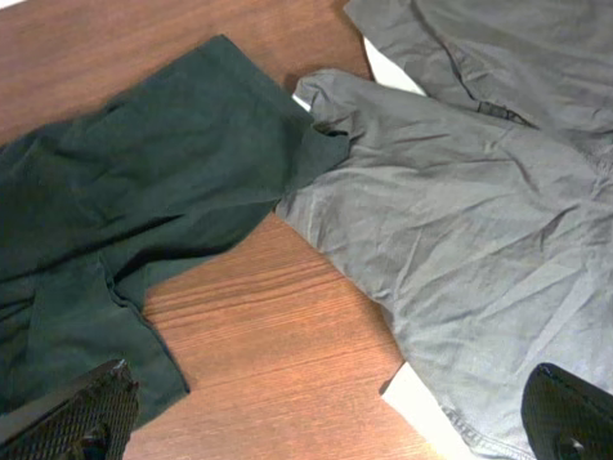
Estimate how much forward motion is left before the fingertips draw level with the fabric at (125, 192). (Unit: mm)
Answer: 345
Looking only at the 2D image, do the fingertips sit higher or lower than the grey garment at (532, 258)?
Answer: lower
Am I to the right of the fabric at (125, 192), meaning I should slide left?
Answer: yes
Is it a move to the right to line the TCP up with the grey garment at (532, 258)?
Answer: yes
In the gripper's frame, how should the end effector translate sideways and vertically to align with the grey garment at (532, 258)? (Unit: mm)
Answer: right by 181; down by 107
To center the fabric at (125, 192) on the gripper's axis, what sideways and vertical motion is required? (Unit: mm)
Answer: left by 219; down by 75
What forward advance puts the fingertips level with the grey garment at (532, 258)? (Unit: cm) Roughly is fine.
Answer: 26
